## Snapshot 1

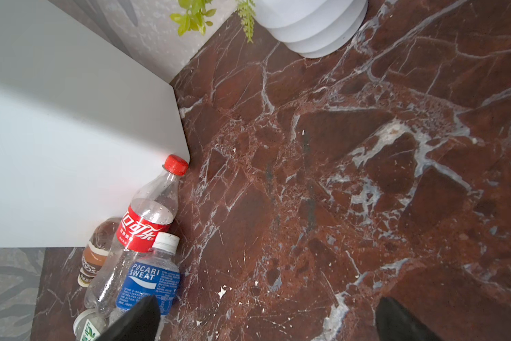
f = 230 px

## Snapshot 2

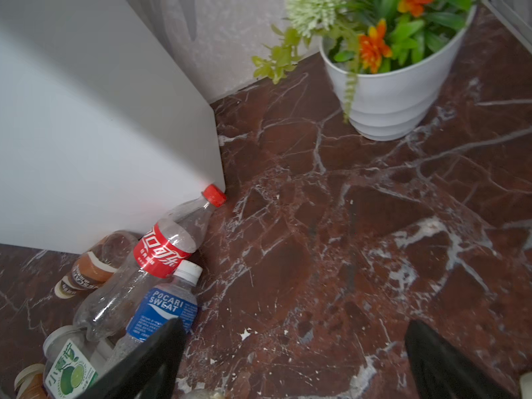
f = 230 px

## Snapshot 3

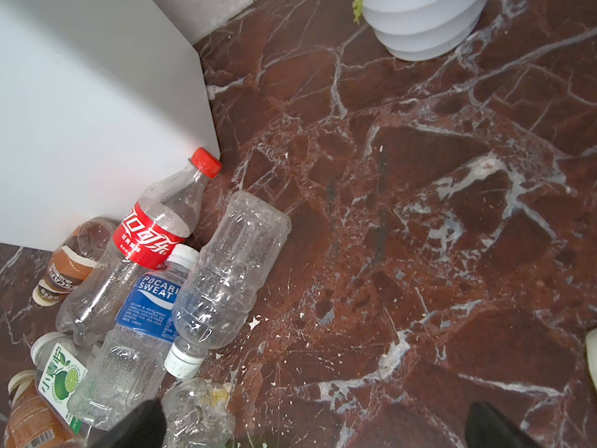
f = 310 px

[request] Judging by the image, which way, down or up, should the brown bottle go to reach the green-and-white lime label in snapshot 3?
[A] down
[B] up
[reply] A
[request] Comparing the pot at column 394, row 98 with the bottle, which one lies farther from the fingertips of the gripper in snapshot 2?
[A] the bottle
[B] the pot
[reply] A
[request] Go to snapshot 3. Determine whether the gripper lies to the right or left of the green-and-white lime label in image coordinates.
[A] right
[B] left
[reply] A
